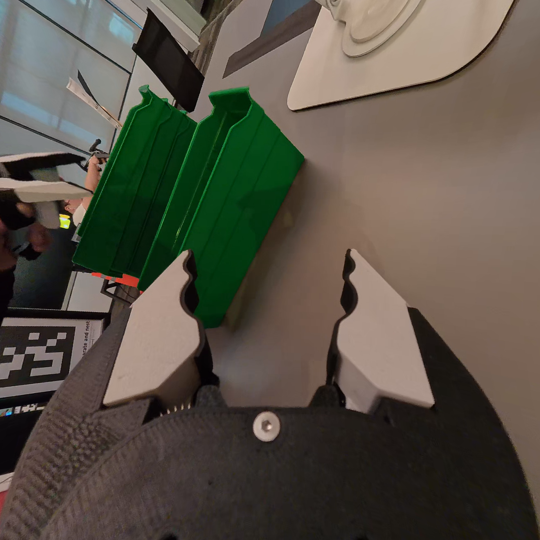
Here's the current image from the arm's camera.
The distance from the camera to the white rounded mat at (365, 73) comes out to twenty-three centimetres.
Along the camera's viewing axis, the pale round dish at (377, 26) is twenty-two centimetres out.
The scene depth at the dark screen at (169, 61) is one hundred twenty-eight centimetres.
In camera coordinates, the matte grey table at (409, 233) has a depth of eighteen centimetres.
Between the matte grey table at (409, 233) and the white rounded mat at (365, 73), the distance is eighteen centimetres.
